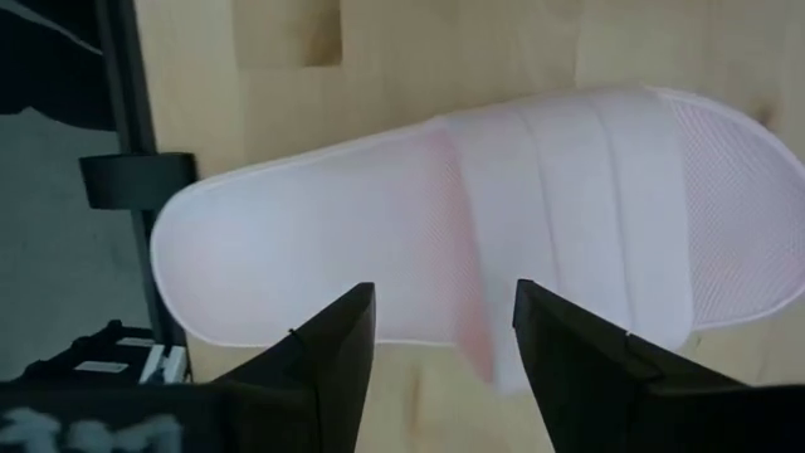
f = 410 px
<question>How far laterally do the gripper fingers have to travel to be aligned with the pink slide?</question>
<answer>right by 55 mm</answer>
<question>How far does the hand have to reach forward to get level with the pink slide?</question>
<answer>roughly 25 mm</answer>
